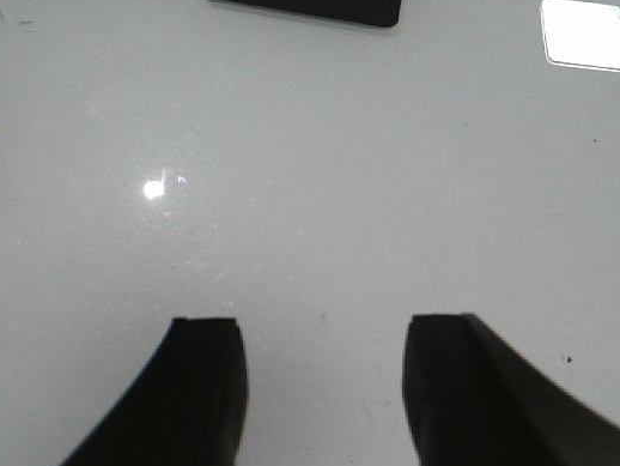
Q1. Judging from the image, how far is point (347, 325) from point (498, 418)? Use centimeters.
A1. They're about 27.8 centimeters apart.

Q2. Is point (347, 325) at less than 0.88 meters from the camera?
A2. Yes

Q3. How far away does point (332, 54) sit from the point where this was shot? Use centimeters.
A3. About 46.6 centimeters.

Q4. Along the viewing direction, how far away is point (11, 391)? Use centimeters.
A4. 33.6 centimeters.

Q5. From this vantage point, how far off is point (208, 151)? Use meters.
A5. 0.416 meters, roughly.

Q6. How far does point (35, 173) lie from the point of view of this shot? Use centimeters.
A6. That's 40.0 centimeters.

